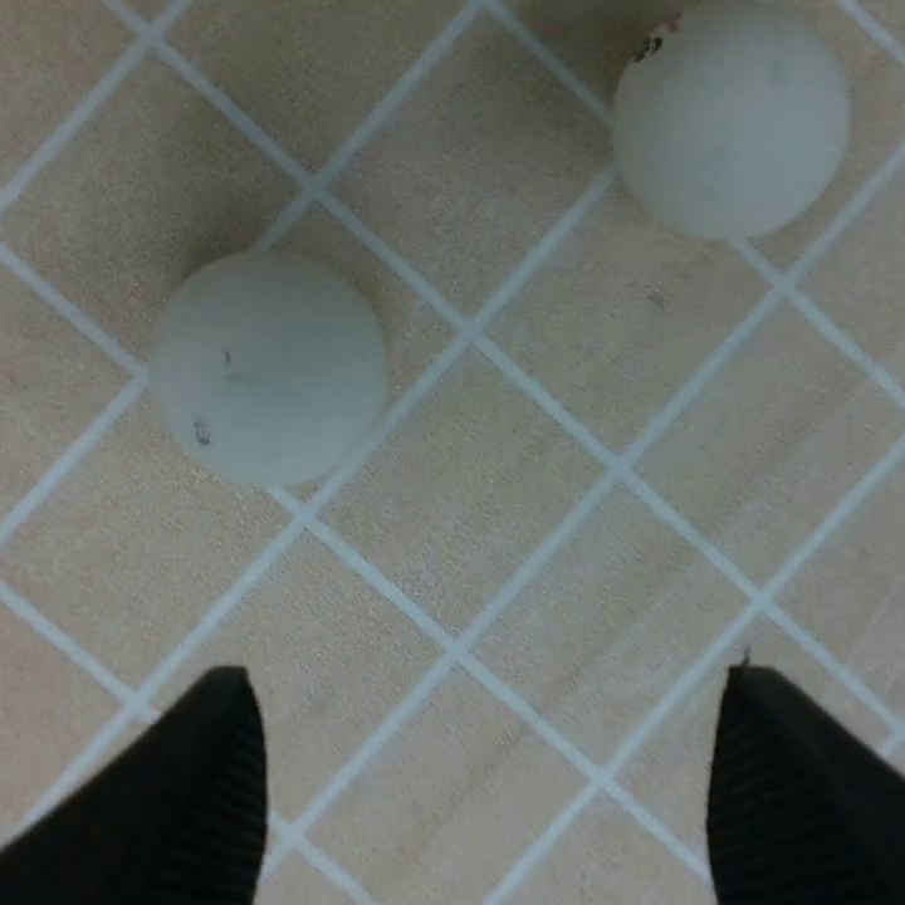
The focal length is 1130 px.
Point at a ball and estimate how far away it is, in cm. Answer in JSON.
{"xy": [733, 83], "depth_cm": 18.9}
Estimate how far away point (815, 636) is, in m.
0.23
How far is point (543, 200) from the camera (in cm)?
22.2
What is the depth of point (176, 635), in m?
0.22
